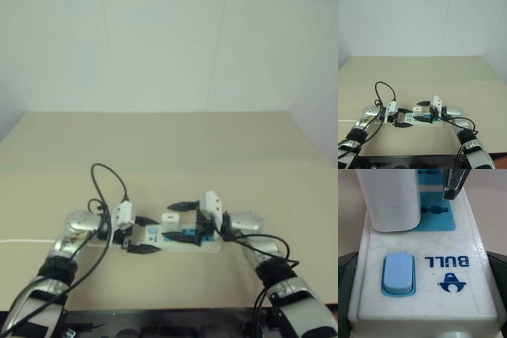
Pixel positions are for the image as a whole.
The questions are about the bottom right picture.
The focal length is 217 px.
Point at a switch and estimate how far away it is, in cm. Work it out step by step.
Pixel: (397, 273)
Endpoints: (382, 273), (414, 273)
Apparent size = 414 - 382 = 32 px
True size ~ 1.3 cm
Distance from the camera = focal length * true size / apparent size = 217 * 1.3 / 32 = 8.8 cm
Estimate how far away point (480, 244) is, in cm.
10.0
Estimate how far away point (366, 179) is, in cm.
8.5
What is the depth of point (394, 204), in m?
0.093
